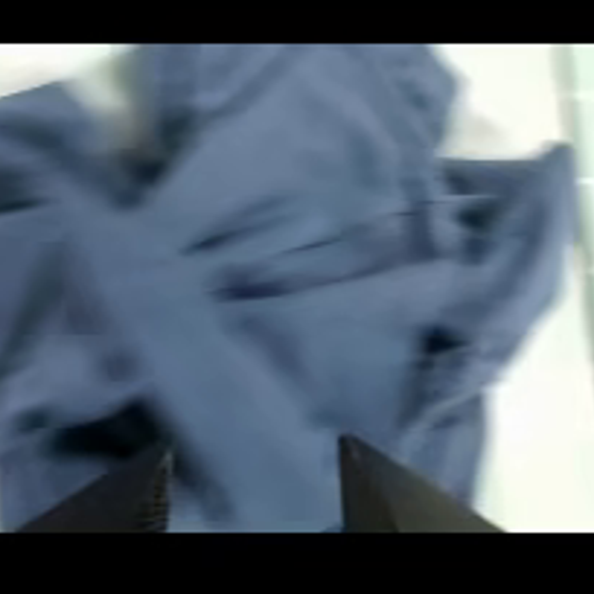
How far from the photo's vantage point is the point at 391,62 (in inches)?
13.95

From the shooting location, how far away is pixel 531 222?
0.356 meters

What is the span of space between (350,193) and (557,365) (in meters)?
0.147

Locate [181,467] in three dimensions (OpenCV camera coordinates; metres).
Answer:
(-0.050, 0.074, 0.286)

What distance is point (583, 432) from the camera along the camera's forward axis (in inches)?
14.45

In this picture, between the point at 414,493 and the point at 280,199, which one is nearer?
the point at 414,493

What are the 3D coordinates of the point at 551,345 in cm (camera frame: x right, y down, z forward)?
(13.6, 2.6, 36.8)

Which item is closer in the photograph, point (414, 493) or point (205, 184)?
point (414, 493)

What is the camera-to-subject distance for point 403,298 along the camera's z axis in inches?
13.09

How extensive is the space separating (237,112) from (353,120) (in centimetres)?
5.9

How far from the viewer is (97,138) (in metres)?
0.304

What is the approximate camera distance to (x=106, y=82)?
12.34 inches

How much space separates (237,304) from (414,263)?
3.70 inches

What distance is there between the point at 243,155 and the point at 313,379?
111 mm

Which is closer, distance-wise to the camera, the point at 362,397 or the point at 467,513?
the point at 467,513

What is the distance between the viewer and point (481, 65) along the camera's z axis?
0.378 metres

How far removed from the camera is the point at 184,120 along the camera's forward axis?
31.7 cm

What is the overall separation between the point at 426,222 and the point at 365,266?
0.040 m

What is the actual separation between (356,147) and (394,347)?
0.334 ft

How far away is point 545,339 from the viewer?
36.7 centimetres

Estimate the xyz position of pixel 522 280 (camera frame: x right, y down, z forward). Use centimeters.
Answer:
(11.4, -0.8, 34.8)
